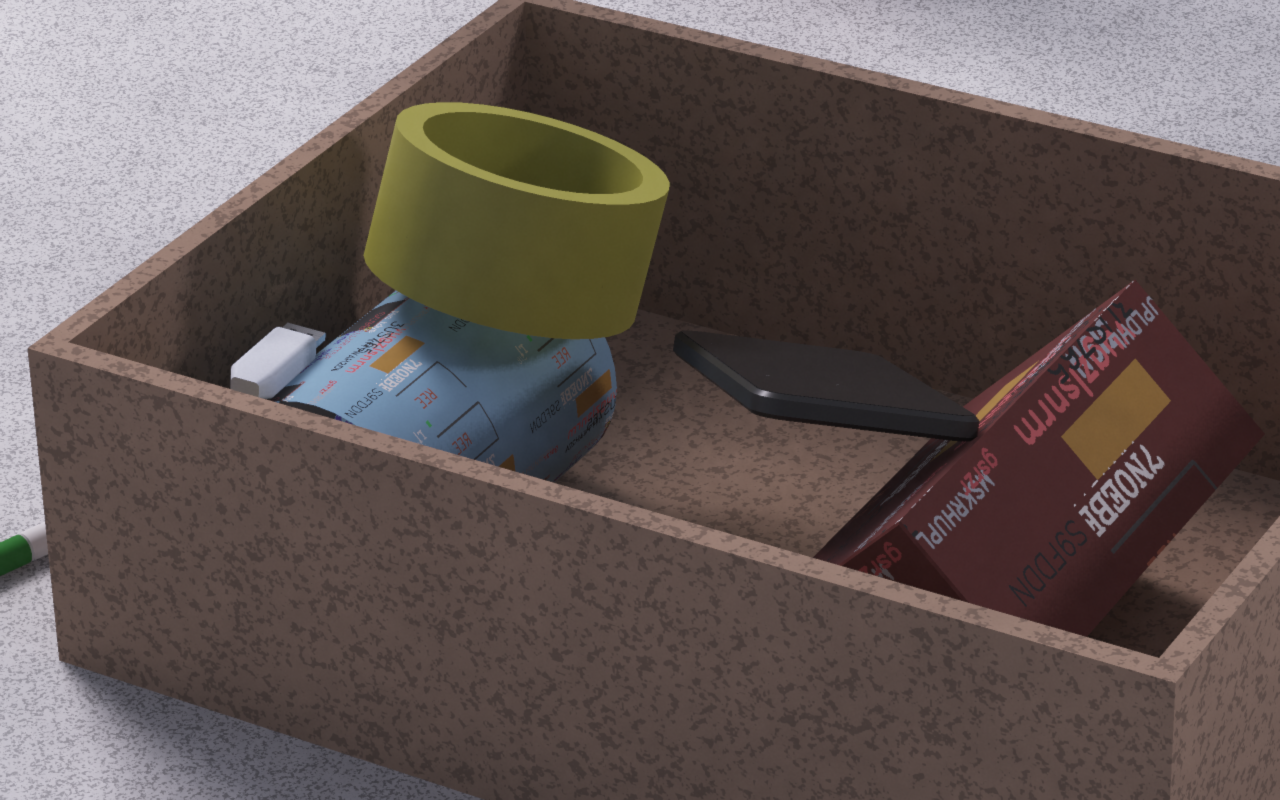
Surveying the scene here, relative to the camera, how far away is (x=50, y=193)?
1.821 metres

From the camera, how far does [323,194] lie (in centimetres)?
159.5

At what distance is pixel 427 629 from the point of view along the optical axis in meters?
1.442

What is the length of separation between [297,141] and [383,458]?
45.8cm

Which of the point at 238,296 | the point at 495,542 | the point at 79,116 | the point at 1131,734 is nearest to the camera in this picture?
the point at 1131,734

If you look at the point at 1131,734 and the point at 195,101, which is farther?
the point at 195,101

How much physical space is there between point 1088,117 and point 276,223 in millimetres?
421

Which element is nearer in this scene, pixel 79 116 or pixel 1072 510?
pixel 1072 510

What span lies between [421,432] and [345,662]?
8.6 centimetres

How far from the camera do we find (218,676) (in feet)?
4.923

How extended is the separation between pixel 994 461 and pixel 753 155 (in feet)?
0.891

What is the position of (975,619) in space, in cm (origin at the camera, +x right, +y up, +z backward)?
(9.7, -6.3, -133.0)

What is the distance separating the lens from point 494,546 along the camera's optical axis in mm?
1411

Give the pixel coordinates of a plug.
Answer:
(275, 360)

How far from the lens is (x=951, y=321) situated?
1654mm

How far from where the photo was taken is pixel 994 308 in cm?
164.1

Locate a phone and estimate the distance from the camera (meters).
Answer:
[824,386], 1.454 meters

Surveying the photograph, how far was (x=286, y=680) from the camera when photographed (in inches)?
58.47

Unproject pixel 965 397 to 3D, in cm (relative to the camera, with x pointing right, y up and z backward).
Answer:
(11.7, 0.1, -166.6)
